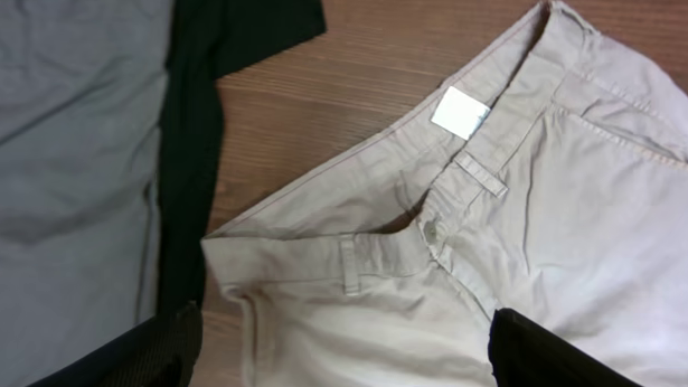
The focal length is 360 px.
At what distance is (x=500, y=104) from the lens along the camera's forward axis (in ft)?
1.128

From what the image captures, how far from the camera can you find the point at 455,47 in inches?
13.52

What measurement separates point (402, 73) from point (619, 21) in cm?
21.6

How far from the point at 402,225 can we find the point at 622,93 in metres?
0.248

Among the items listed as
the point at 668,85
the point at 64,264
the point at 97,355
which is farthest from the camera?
the point at 668,85

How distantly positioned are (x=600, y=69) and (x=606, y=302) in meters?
0.225

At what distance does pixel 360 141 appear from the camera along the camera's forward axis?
34.4 cm

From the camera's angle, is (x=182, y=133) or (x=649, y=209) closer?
(x=182, y=133)

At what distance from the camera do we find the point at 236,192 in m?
0.345

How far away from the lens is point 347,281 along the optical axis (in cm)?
34.6

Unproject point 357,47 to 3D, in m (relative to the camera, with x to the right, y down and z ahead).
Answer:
(0.013, -0.138, 0.344)

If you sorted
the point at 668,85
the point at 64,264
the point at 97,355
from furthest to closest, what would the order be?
the point at 668,85, the point at 64,264, the point at 97,355

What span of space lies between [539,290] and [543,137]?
0.147m

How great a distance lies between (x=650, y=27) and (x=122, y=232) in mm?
515

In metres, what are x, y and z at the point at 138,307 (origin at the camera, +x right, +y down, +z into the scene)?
(-0.169, 0.093, 0.298)

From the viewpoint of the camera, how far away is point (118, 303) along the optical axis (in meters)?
0.294

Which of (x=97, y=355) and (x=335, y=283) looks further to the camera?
(x=335, y=283)

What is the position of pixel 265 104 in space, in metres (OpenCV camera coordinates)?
(-0.074, -0.084, 0.344)

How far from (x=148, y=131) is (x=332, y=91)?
0.167 m

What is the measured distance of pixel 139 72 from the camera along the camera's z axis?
12.02 inches

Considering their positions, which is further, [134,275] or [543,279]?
[543,279]

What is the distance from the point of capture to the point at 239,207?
0.345 meters

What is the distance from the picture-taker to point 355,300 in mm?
346
